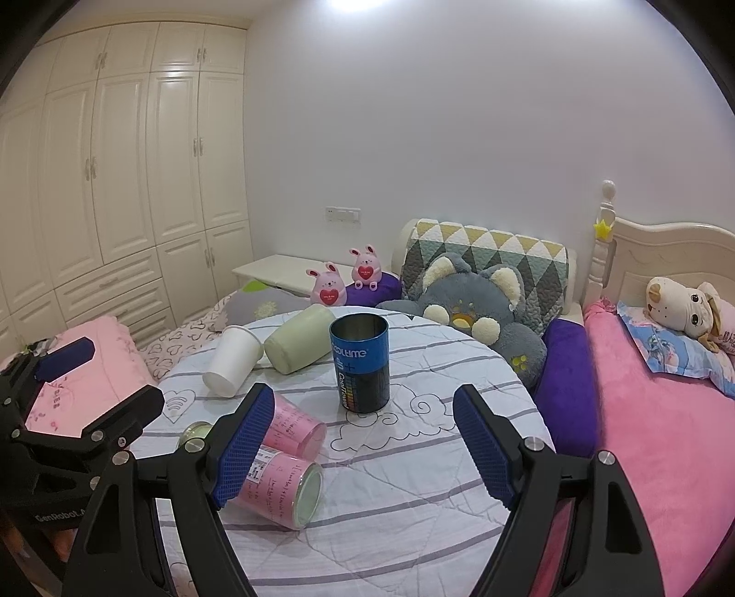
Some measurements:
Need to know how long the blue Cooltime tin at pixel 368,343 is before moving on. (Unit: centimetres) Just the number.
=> 12.1
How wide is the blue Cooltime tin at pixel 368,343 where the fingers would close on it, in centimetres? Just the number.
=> 6.0
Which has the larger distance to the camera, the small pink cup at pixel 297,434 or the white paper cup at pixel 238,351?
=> white paper cup
